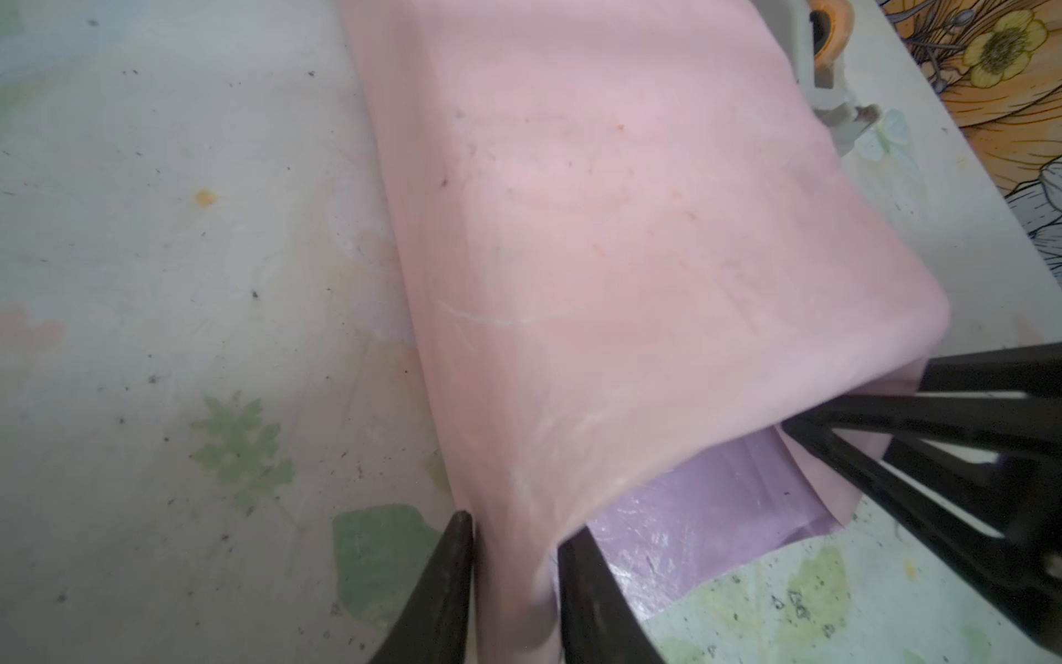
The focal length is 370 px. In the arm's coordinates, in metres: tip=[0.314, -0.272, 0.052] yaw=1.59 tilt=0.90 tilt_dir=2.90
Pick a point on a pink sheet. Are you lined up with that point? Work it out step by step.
Pink sheet: at (661, 282)
Spot straight below the gripper: (478, 521)
Gap right in the picture ≈ 0.018 m
Gap up in the picture ≈ 0.048 m
Picture right, in the arm's axes = (cos(yaw), sin(yaw)) = (cos(1.59), sin(1.59)) = (-0.019, 1.000)
Picture up, in the arm's axes = (-sin(yaw), cos(yaw)) = (-1.000, -0.019)
Move = gap right · picture right + gap up · picture up = 0.018 · (-0.019, 1.000) + 0.048 · (-1.000, -0.019) = (-0.048, 0.017) m
New position = tip + move = (0.314, -0.272) + (-0.048, 0.017) = (0.266, -0.255) m
Distance to move = √((-0.048)² + 0.017²) = 0.051 m
Lined up (within 0.02 m)? 0.051 ≥ 0.02, so no
